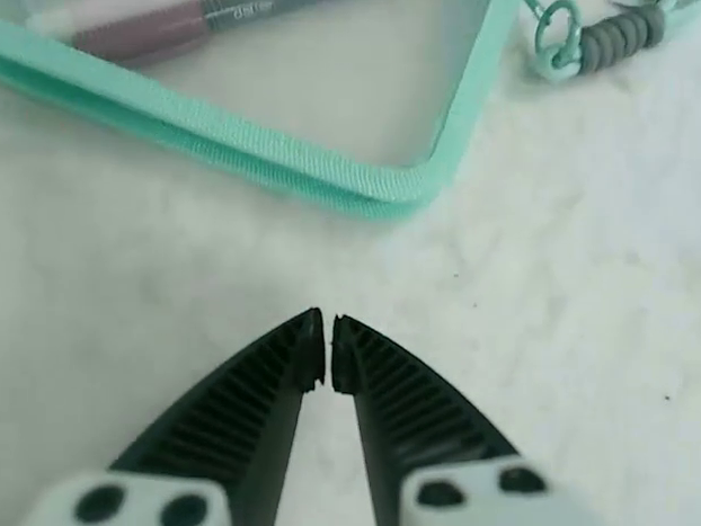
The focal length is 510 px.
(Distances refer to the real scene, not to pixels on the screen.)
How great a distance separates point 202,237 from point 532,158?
0.422ft

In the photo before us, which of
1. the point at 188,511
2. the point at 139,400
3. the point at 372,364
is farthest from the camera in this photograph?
the point at 139,400

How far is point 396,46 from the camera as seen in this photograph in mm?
195

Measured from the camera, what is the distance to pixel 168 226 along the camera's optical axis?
175 millimetres

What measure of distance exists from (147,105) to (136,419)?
99 mm

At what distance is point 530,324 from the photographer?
0.595 ft

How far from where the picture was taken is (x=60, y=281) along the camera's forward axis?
0.166 meters

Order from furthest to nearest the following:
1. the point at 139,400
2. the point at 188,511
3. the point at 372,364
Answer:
the point at 139,400, the point at 372,364, the point at 188,511

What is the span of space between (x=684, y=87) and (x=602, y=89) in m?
0.039

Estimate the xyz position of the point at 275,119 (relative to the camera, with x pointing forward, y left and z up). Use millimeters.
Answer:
(183, 27, 51)

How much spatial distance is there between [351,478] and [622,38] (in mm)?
198

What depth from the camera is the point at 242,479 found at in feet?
0.274

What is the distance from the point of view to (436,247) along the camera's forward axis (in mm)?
185

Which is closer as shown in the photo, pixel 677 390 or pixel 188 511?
pixel 188 511

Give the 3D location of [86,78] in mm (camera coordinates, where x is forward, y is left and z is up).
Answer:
(165, 84, 59)

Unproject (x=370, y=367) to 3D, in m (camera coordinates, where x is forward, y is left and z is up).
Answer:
(0.115, -0.004, -0.024)

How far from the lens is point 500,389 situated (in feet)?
0.571

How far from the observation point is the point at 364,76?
190 mm

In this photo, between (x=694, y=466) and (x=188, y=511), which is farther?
(x=694, y=466)

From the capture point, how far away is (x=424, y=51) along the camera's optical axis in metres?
0.196

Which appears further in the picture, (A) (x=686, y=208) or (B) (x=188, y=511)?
(A) (x=686, y=208)

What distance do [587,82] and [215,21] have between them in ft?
0.495

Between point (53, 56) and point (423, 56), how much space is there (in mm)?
127
